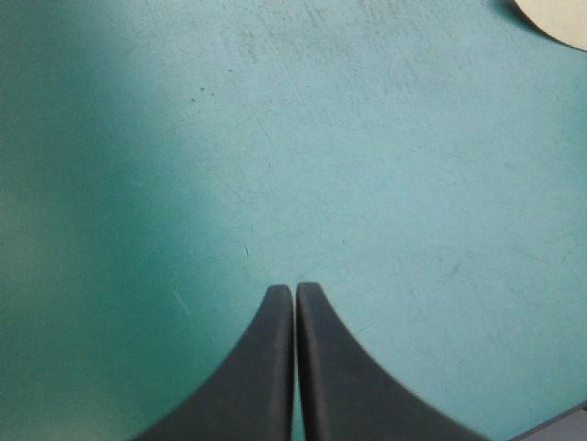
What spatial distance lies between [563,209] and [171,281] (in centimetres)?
29.4

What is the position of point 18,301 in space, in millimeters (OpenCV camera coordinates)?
(-180, 69, 304)

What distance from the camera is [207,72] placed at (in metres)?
0.39

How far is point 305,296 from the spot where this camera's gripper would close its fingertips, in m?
0.01

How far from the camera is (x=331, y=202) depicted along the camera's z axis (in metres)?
0.34

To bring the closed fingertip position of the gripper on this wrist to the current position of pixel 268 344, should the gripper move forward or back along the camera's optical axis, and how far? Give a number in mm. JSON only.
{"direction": "back", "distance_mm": 34}

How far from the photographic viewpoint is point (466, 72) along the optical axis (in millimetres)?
401

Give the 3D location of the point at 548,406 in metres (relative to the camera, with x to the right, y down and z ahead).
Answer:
(0.163, 0.131, 0.288)

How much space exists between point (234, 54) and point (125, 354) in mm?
257

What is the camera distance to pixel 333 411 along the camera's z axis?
2.54 inches

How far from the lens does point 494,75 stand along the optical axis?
400 mm

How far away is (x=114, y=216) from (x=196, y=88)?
12.8 cm

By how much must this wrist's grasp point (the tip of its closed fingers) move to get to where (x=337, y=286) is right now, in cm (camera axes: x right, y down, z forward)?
(3.2, 3.0, 19.5)

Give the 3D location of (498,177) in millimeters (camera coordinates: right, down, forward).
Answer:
(163, -16, 357)

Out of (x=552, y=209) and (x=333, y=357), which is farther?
(x=552, y=209)

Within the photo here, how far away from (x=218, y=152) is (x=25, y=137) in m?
0.15

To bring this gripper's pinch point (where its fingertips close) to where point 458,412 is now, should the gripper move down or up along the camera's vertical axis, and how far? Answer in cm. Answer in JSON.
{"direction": "down", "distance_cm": 10.2}

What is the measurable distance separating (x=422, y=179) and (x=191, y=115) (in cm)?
19.2

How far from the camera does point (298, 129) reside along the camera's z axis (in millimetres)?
370

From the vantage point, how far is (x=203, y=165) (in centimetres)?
35.2

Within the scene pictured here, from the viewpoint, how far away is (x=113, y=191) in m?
0.34

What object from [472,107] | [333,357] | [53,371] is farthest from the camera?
[472,107]

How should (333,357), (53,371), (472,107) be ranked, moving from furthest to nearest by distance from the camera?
(472,107) > (53,371) > (333,357)

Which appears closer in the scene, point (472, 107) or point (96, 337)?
point (96, 337)

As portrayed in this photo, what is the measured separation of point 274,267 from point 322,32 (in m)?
0.23

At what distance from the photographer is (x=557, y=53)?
1.353ft

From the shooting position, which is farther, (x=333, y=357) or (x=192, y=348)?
(x=192, y=348)
